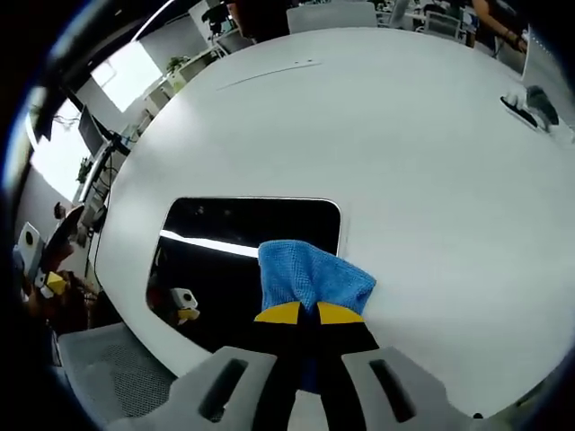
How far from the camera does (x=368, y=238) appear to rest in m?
0.143

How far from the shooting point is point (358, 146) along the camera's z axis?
0.607 feet

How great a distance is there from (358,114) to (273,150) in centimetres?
12.0

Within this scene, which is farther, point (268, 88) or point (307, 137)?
point (268, 88)

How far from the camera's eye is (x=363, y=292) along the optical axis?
104mm

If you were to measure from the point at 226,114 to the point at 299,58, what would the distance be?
10.64 inches

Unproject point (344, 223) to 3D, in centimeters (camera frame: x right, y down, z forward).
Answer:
(3.9, 0.3, 15.3)

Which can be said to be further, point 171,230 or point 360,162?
point 171,230

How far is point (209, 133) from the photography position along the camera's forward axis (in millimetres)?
290

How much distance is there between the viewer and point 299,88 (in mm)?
276

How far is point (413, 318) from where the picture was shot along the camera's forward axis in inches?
4.23

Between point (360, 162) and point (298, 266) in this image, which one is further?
point (360, 162)

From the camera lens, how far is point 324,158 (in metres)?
0.189

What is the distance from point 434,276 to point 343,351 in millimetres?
105

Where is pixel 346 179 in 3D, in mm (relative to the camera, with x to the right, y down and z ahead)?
(46, -38, 172)

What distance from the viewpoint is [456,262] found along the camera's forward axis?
0.112m

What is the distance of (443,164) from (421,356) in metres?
0.181
